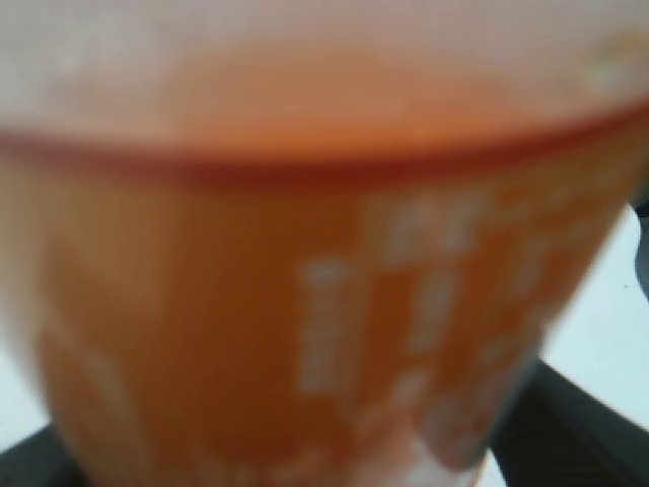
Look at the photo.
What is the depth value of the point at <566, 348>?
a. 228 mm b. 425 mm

a

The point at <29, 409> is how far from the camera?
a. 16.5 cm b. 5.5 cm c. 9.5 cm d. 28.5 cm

a

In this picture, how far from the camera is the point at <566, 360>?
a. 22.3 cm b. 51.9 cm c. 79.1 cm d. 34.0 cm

a

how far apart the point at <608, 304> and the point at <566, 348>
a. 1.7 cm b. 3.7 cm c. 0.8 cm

b

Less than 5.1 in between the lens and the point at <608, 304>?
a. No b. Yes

a

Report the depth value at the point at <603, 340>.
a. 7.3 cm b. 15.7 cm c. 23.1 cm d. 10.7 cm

c

